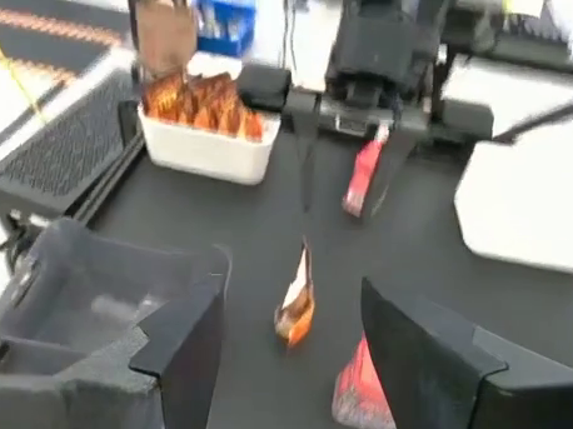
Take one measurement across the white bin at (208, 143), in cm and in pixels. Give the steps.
True span ≈ 18.0 cm
Edge pixels: (147, 145), (270, 150)
Apparent span = √((270 - 147)² + (150 - 145)²) = 123 px
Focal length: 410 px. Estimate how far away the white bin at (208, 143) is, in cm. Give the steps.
Depth = focal length · true span / apparent span = 410 · 18.0 / 123 = 60.0 cm
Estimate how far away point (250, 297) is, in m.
0.480
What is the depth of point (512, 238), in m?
0.537
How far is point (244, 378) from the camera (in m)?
0.415
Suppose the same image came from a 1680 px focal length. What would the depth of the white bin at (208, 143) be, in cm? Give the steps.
Depth = focal length · true span / apparent span = 1680 · 18.0 / 123 = 245.9 cm
